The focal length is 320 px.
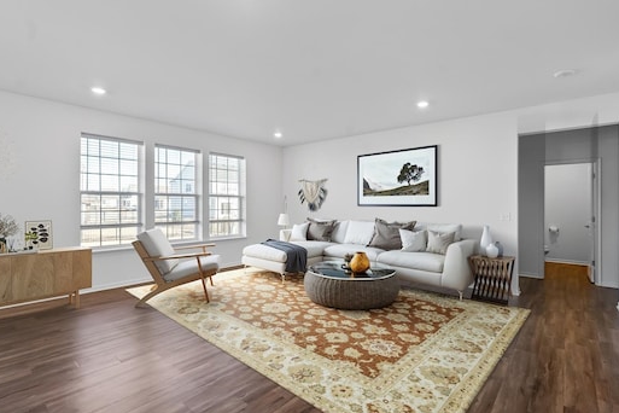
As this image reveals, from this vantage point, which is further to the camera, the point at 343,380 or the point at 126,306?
the point at 126,306

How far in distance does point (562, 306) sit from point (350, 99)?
3690 mm

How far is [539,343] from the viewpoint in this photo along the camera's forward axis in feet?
9.27

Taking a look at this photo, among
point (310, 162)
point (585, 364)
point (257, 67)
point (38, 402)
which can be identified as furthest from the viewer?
point (310, 162)

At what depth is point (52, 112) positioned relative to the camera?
4.36 metres

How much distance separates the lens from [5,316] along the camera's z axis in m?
3.59

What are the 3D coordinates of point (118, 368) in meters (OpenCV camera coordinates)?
(-1.44, 1.23, 2.44)

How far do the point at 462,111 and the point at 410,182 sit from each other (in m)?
1.38

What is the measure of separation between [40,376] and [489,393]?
3.15m

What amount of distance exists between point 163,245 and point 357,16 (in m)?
3.50

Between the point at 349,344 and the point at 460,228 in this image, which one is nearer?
the point at 349,344

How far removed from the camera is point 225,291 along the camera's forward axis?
14.6ft

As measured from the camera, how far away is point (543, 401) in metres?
1.98

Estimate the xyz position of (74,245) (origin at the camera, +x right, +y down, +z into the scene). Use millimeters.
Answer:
(-3284, 550, 4535)

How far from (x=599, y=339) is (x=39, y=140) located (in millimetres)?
6645

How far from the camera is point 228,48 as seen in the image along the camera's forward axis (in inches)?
113

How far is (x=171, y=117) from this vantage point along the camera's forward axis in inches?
203

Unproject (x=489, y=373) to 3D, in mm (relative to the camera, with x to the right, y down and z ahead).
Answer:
(1318, 1223, 2319)

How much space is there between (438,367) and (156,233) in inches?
144

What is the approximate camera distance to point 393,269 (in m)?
4.15

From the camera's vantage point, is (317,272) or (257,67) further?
(317,272)

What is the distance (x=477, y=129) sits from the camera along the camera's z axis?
483cm

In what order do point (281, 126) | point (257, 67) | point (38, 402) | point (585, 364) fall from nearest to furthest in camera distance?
point (38, 402)
point (585, 364)
point (257, 67)
point (281, 126)
